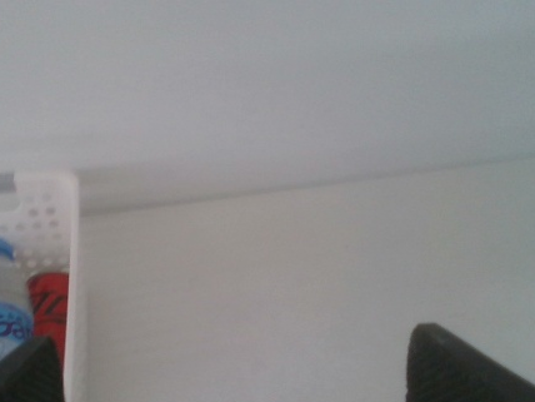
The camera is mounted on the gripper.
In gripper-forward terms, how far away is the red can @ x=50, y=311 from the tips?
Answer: 338 millimetres.
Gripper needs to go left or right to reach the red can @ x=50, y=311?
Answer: Left.
